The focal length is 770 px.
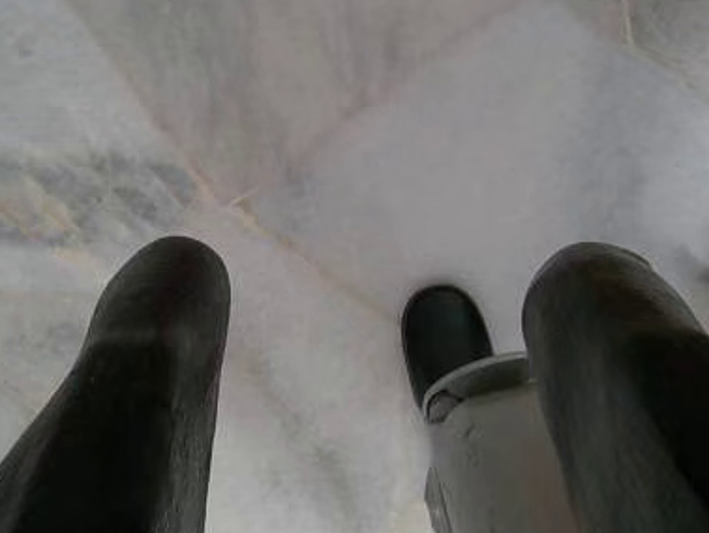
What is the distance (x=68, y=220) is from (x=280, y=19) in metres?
0.250

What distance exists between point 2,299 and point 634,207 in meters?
0.547

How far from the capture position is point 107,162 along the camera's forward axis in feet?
2.100

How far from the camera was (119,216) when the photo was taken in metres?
0.645

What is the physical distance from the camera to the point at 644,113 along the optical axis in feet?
2.055

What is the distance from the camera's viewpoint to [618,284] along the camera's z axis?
0.307 ft

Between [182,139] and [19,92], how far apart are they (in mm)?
148

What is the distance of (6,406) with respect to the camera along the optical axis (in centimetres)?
66.5

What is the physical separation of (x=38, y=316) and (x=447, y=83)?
404mm

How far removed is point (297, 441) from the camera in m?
0.660

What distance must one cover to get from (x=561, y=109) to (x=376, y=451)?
32.7cm

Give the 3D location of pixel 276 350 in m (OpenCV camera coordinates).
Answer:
(-0.068, 0.072, 0.652)

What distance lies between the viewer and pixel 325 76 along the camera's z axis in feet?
2.058

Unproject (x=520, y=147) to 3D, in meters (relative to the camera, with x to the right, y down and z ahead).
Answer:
(0.135, -0.098, 0.630)

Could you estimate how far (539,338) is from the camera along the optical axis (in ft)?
0.338

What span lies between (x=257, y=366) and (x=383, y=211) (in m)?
0.172

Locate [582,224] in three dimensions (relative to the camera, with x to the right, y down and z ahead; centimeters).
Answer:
(18.7, -3.5, 63.5)

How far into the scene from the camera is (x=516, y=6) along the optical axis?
61.8 cm
